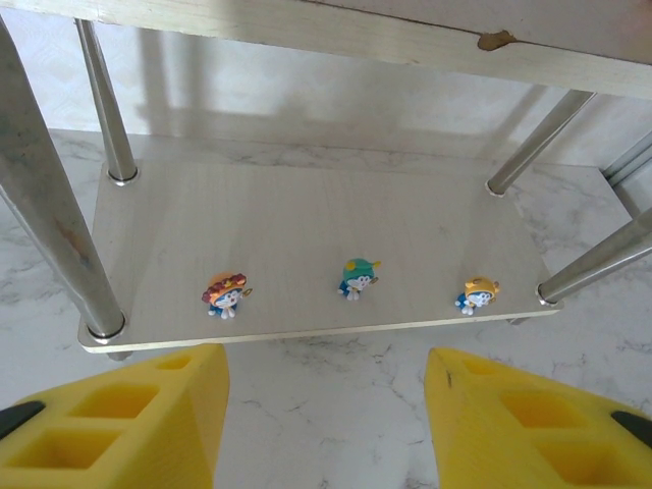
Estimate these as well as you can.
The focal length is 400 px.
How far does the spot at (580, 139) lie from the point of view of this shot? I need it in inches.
27.0 in
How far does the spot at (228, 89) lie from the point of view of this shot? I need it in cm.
48.0 cm
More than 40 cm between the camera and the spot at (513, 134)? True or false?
true
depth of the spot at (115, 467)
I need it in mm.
51 mm
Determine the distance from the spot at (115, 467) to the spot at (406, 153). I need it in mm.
629 mm
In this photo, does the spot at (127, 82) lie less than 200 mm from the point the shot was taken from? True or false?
false
